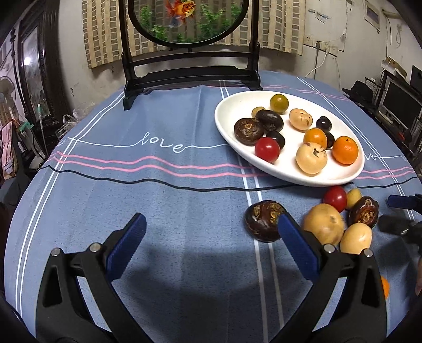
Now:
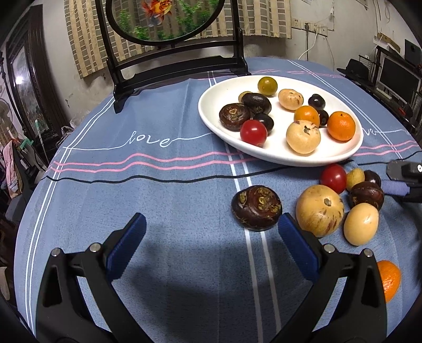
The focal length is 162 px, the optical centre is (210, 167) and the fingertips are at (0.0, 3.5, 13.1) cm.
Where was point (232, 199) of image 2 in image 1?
[245, 211]
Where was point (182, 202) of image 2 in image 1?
[197, 210]
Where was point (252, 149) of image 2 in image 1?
[265, 165]
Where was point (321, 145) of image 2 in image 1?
[326, 167]
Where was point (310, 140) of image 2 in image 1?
[318, 162]
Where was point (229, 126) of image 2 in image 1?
[244, 140]
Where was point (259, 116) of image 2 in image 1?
[272, 133]
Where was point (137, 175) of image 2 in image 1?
[151, 179]
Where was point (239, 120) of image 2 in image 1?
[254, 136]
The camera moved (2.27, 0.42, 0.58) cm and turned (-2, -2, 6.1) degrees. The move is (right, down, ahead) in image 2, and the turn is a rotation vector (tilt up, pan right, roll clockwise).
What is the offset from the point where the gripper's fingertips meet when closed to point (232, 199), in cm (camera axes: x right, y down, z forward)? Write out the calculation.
In image 1: (245, 211)
Lens distortion: small
Corrected for the turn = (245, 211) rotated by (2, 2, -6.1) degrees = (255, 201)
Shift in x = 255 - 232 = 23 px
Pixels from centre = 255 - 210 = 45 px
Depth = (focal length * move right - pixels from centre * move ahead) / shift = (162 * 2.27 - 45 * 0.58) / 23 = (367.74 - 26.1) / 23 = 341.64 / 23 = 14.9 cm
Right of the camera = (x - centre x) * depth / focal length = (232 - 210) * 14.9 / 162 = 2.0 cm
Down from the camera = (y - centre y) * depth / focal length = (199 - 167) * 14.9 / 162 = 2.9 cm
From the fingertips = (right, down, depth) - fingertips = (2.0, 2.9, 14.9) - (0.0, 3.5, 13.1) = (2.0, -0.6, 1.8) cm
Between the fingers? no
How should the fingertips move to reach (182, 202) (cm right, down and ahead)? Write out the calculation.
In image 1: (197, 210)
Lens distortion: small
Corrected for the turn = (197, 210) rotated by (2, 2, -6.1) degrees = (207, 205)
Shift in x = 207 - 182 = 25 px
Pixels from centre = 207 - 210 = -3 px
Depth = (focal length * move right - pixels from centre * move ahead) / shift = (162 * 2.27 - (-3) * 0.58) / 25 = (367.74 - (-1.74)) / 25 = 369.48 / 25 = 14.8 cm
Right of the camera = (x - centre x) * depth / focal length = (182 - 210) * 14.8 / 162 = -2.6 cm
Down from the camera = (y - centre y) * depth / focal length = (202 - 167) * 14.8 / 162 = 3.2 cm
From the fingertips = (right, down, depth) - fingertips = (-2.6, 3.2, 14.8) - (0.0, 3.5, 13.1) = (-2.6, -0.3, 1.7) cm
Between the fingers? no
